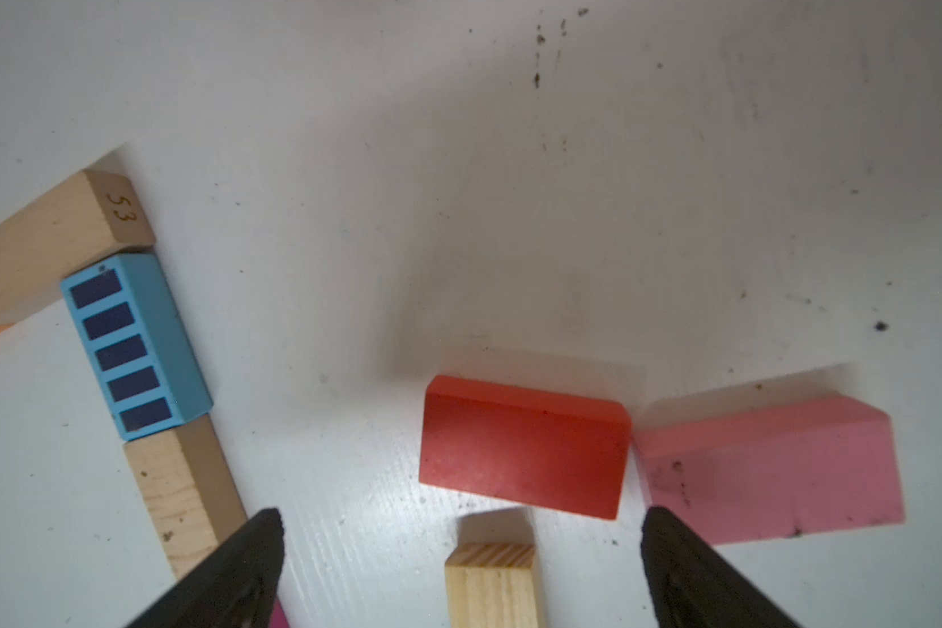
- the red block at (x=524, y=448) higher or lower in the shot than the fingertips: higher
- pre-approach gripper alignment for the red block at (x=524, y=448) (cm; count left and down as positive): -2.0, -0.2
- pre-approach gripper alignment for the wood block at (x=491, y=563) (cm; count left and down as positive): -1.2, 4.1
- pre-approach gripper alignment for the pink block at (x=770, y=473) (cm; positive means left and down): -8.6, -0.5
